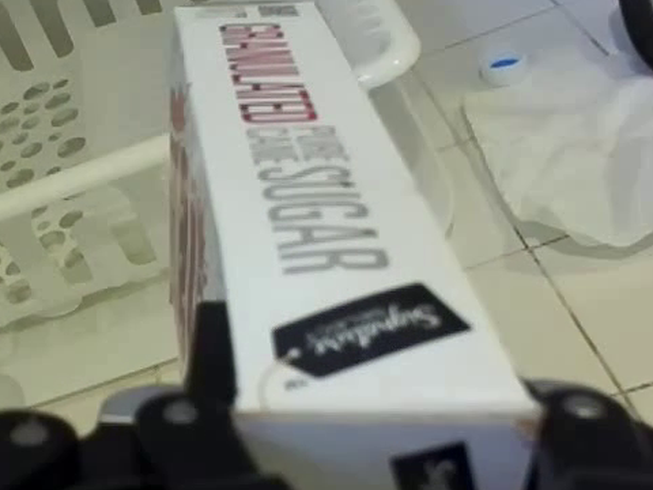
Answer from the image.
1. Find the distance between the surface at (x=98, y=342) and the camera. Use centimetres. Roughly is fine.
62
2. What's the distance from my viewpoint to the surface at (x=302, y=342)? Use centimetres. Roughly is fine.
14
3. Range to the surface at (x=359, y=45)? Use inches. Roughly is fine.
22
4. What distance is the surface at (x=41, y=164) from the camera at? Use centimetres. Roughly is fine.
75
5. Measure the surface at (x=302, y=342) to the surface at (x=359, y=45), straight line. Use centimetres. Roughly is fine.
45
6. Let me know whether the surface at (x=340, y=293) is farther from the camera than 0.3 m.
no
